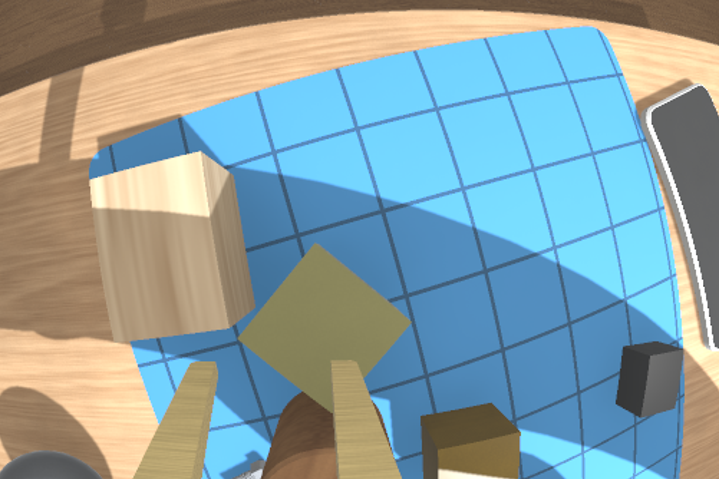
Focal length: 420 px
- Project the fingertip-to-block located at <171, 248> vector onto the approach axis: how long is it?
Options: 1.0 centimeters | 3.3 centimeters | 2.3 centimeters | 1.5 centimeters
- 3.3 centimeters
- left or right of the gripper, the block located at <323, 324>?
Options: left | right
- right
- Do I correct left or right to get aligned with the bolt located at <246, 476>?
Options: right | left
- left
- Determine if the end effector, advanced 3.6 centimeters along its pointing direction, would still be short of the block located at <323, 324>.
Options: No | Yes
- No
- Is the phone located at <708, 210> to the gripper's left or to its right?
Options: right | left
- right
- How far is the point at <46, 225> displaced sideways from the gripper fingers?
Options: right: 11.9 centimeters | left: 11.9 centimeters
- left: 11.9 centimeters
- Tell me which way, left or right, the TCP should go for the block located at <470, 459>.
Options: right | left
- right
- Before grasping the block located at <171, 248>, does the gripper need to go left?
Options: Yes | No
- Yes
